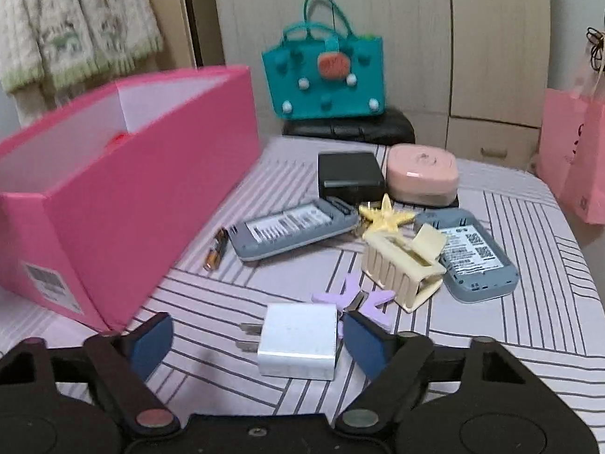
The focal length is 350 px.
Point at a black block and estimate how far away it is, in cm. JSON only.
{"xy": [350, 178], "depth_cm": 29.7}
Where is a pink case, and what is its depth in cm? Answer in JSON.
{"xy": [422, 173], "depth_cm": 27.8}
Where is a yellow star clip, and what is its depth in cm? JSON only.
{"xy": [385, 215], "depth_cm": 26.6}
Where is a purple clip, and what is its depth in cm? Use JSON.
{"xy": [359, 297], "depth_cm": 20.6}
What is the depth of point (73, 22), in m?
0.780
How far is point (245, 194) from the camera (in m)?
0.330
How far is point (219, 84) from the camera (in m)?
0.262
